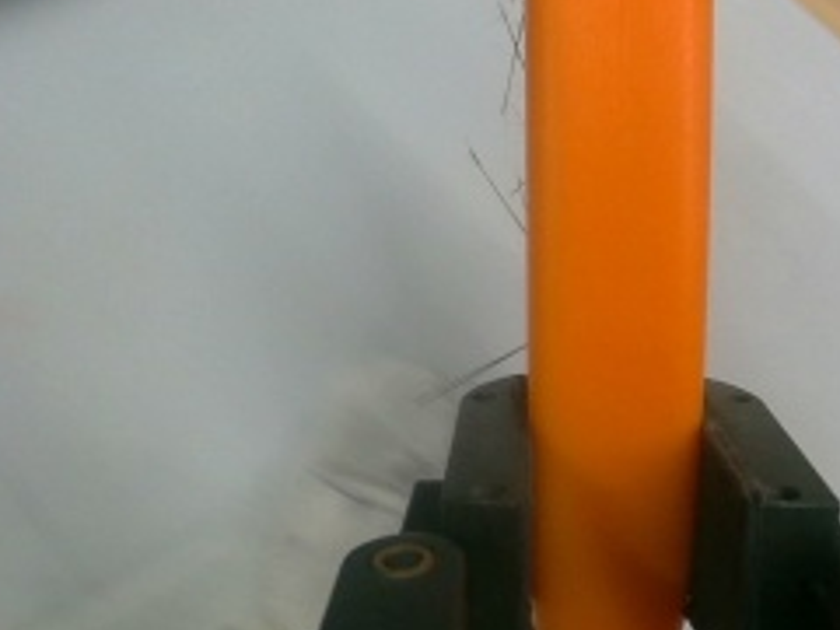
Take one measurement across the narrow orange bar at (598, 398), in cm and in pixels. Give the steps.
Actual size ≈ 2.0 cm
Opposite edges: (534, 397), (701, 400)
Apparent size = sqrt((701 - 534)^2 + (400 - 397)^2) = 167 px
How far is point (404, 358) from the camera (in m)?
0.210
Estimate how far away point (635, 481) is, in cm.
9.1
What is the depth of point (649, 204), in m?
0.085
